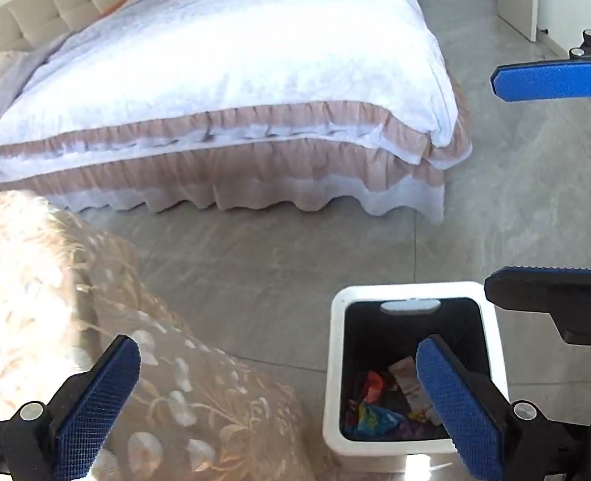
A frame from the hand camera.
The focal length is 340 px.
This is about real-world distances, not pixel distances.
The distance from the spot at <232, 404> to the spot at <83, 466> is 20 centimeters.
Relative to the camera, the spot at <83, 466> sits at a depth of 6 centimeters.
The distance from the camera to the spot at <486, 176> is 89 centimeters.
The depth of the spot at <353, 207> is 91 centimeters.
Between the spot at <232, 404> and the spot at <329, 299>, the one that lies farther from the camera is the spot at <329, 299>.
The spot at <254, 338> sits 71 centimeters from the camera.
